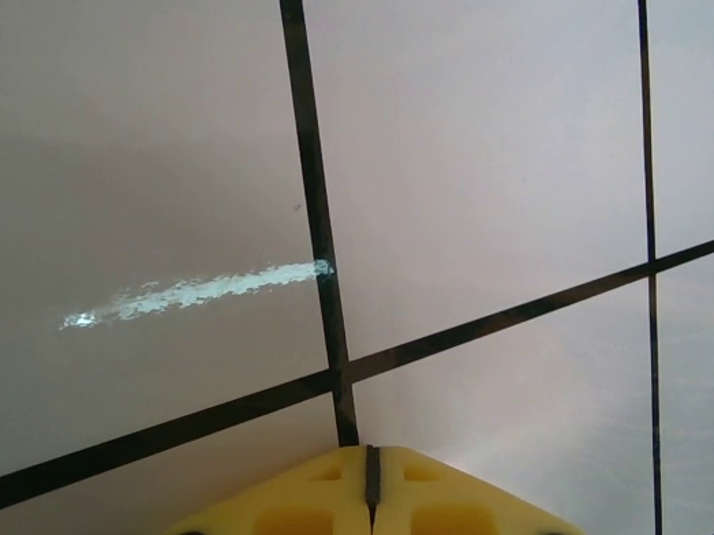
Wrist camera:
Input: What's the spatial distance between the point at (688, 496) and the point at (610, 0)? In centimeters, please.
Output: The distance is about 14.7cm.
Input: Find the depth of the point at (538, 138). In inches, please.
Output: The point at (538, 138) sits about 4.5in away.
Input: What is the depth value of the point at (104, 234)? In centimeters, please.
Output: Depth: 7.0cm.
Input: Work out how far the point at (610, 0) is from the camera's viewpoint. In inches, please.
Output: 5.0in from the camera.
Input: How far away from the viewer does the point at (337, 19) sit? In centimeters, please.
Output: Looks like 8.7cm.
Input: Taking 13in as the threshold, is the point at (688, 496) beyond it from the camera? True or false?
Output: false
